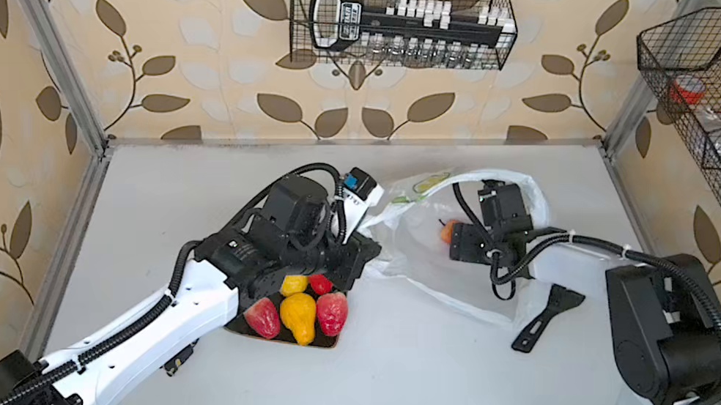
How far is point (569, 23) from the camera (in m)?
1.035
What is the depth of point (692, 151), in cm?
78.7
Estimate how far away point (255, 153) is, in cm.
122.9
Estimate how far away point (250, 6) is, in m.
1.006
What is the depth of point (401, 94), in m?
1.165
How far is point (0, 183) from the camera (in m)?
0.917
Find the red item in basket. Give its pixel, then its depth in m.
(687, 89), 0.892 m
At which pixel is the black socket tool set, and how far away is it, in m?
(428, 30), 0.838 m
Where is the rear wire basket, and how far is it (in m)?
(341, 14), 0.850 m
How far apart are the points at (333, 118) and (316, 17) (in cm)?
36.4
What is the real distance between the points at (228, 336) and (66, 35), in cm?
66.9
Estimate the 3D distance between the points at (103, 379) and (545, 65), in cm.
101.0
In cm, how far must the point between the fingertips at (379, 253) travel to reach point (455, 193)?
15.9
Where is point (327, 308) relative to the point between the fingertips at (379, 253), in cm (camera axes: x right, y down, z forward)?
-7.3, 10.9, 14.5
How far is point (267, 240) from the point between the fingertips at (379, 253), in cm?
22.2
